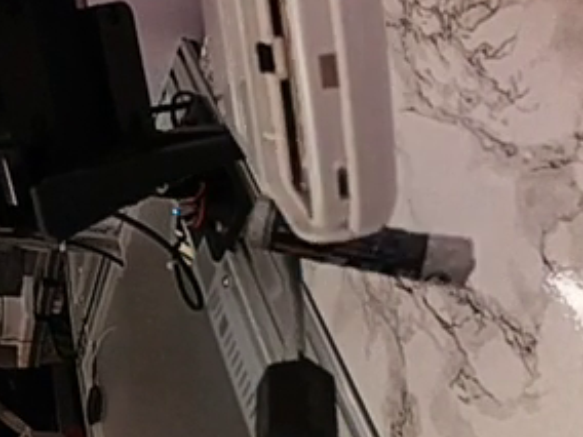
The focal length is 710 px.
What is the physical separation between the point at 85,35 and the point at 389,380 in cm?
25.8

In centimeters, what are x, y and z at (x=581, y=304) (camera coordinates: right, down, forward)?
(12.5, 3.5, 28.5)

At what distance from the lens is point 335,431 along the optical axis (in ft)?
0.34

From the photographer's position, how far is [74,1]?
0.767 ft

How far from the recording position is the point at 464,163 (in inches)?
14.33

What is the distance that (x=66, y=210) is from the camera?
209 mm

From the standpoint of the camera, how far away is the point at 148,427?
0.75 meters

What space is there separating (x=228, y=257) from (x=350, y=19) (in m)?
0.52

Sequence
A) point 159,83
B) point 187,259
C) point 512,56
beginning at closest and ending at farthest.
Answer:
1. point 512,56
2. point 187,259
3. point 159,83

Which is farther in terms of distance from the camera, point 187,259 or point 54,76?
point 187,259

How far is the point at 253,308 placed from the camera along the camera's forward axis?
557 mm

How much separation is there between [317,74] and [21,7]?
0.486 ft

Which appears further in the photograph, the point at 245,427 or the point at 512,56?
the point at 245,427

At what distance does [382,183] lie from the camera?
10.2 centimetres

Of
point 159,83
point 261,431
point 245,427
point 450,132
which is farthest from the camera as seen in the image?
point 159,83

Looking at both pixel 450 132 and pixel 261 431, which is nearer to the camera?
pixel 261 431

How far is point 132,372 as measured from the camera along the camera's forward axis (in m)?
0.82

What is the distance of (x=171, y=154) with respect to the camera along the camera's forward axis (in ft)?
0.65

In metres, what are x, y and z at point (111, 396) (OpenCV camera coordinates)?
(-0.238, 0.234, 0.896)

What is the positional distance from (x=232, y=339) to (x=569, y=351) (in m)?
0.34

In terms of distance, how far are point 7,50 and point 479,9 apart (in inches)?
10.14

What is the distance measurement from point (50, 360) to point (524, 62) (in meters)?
1.38

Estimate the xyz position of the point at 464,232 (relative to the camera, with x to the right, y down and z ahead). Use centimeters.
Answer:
(8.9, 0.7, 35.8)
